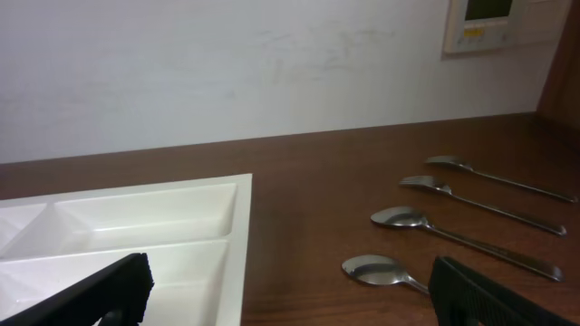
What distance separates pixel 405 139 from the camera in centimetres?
57.0

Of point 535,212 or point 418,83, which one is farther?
point 418,83

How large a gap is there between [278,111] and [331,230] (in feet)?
1.04

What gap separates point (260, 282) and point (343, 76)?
1.412 feet

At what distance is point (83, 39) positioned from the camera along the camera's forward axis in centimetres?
53.0

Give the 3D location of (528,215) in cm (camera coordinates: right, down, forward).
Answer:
(29.9, 6.6, 36.0)

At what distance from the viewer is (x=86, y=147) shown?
24.48 inches

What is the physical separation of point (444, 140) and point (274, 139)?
1.090 feet

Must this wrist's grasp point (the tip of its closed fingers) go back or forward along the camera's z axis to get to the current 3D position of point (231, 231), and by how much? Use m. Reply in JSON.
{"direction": "forward", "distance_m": 0.206}

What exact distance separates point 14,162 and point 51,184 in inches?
7.51

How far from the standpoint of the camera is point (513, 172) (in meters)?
0.44

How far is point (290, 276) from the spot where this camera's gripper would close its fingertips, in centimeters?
23.3

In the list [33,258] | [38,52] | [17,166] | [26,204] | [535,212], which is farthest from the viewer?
[17,166]

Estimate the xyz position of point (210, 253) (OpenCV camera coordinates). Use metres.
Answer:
(-0.078, 0.093, 0.299)

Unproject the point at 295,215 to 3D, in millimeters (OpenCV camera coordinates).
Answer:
(11, 73, 397)

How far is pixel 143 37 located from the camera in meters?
0.53

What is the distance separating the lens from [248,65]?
0.57 meters

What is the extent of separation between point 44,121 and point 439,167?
75.5 centimetres

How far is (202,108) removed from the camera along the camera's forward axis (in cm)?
59.8

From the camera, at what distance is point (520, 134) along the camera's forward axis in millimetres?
554

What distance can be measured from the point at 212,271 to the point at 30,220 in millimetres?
279

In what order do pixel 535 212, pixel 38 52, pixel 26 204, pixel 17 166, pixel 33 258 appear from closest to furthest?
pixel 33 258
pixel 535 212
pixel 26 204
pixel 38 52
pixel 17 166

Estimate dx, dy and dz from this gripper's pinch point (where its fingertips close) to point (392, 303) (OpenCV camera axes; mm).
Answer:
(99, 98, 179)

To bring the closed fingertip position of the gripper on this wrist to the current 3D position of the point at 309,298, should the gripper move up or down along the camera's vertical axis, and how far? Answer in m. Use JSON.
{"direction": "down", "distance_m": 0.099}

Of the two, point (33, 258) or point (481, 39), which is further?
point (481, 39)

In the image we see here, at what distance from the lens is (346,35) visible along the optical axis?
552 millimetres
